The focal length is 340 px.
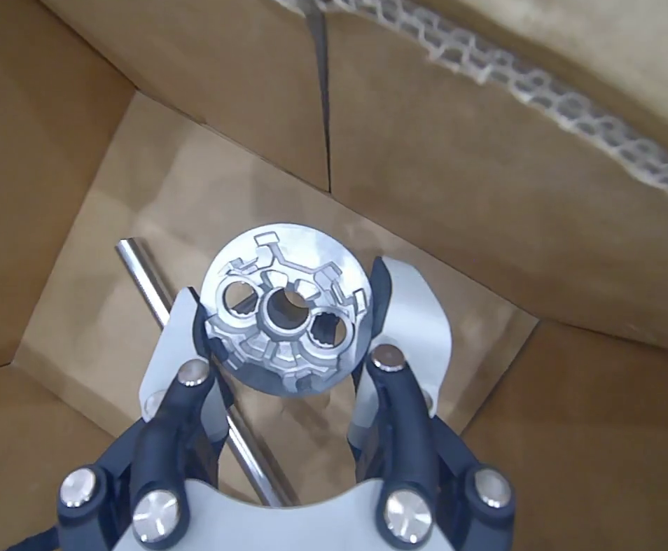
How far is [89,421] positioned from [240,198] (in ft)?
0.620

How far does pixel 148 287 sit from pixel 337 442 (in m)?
0.154

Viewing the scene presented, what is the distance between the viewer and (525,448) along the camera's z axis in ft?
0.569

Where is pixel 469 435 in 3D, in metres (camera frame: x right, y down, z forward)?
(0.080, 0.098, 0.212)

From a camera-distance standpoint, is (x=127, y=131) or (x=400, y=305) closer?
(x=400, y=305)

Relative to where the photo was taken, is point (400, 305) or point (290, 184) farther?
point (290, 184)

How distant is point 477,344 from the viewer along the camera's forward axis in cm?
21.2

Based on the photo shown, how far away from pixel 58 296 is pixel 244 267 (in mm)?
193

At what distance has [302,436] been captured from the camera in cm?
21.8

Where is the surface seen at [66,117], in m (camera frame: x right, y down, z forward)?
(-0.147, -0.086, 0.167)

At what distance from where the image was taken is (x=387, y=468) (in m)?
0.070

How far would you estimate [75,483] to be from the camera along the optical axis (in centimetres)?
6.5

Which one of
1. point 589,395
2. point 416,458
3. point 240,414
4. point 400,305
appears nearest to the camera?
point 416,458

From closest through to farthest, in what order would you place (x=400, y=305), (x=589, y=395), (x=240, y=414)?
1. (x=400, y=305)
2. (x=589, y=395)
3. (x=240, y=414)

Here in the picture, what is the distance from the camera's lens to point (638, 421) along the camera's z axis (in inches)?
5.20

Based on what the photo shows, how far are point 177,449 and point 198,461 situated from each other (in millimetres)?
10

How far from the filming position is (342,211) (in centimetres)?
21.0

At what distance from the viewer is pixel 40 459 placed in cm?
17.9

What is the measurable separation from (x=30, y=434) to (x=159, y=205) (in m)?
0.162

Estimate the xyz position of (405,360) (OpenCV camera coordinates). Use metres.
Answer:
(0.017, 0.022, 0.086)

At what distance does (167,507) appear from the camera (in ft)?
0.191

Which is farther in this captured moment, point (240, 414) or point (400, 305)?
point (240, 414)

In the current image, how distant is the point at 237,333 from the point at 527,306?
0.168 meters
